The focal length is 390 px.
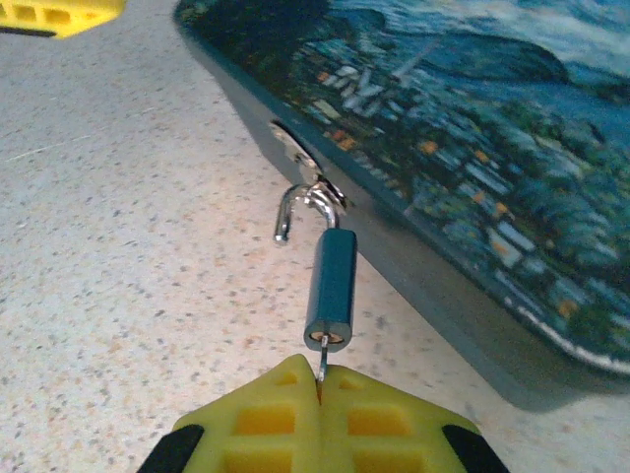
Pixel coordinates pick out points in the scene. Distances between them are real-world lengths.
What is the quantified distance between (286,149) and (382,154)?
33 millimetres

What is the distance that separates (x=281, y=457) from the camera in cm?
5.9

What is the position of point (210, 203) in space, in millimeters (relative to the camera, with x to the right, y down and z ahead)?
(-53, -18, 192)

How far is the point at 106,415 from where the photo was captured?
153mm

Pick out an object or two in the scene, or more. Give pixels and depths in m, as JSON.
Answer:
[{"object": "blue night-sky-printed rectangular tin", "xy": [512, 148], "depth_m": 0.077}, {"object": "thin brownish-grey metal key", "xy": [322, 367], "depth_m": 0.087}]

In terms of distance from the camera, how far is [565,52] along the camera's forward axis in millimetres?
80

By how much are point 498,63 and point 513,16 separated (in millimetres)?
14

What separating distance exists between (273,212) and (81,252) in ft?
0.36

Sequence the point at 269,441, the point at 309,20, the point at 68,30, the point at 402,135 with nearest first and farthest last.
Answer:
the point at 269,441 < the point at 402,135 < the point at 309,20 < the point at 68,30

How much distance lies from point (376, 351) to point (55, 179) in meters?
0.23

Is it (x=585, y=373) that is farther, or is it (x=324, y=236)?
(x=324, y=236)

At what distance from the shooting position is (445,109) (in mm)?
85

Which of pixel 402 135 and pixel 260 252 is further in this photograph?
pixel 260 252

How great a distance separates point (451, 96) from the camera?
0.09 meters

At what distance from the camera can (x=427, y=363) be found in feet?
0.42

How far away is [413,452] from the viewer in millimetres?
59

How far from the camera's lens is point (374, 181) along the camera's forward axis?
3.29 inches

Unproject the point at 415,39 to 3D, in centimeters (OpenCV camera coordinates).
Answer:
(2.5, -5.1, 9.7)
